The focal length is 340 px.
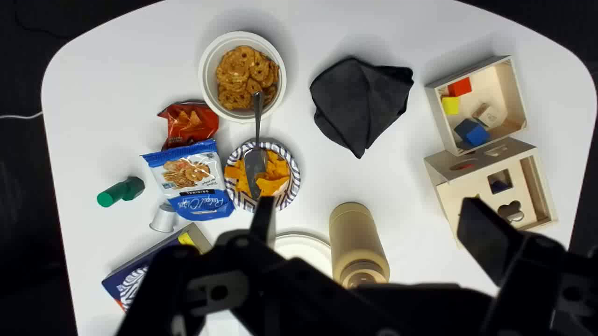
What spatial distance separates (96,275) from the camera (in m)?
0.788

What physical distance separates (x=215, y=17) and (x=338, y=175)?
37.5 centimetres

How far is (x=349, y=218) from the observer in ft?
2.109

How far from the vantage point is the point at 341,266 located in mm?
530

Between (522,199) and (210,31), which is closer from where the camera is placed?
(522,199)

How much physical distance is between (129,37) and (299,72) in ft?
1.056

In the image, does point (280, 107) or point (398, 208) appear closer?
point (280, 107)

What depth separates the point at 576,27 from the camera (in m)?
1.286

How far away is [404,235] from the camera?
28.35 inches

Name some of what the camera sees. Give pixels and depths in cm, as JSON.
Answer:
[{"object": "patterned bowl", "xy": [293, 175], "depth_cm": 66.4}, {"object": "white bowl", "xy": [208, 77], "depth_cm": 60.4}]

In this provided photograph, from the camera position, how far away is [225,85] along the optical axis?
0.620 m

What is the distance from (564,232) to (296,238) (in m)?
0.545

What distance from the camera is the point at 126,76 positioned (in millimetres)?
659

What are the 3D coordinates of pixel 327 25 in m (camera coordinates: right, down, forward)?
(0.048, -0.258, 0.616)

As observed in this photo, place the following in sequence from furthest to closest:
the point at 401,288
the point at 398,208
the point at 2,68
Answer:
the point at 2,68
the point at 398,208
the point at 401,288

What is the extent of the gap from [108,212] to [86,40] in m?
0.350

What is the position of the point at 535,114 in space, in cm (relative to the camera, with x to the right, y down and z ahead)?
(43.6, -10.3, 63.9)

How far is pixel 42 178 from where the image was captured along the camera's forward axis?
1531 millimetres
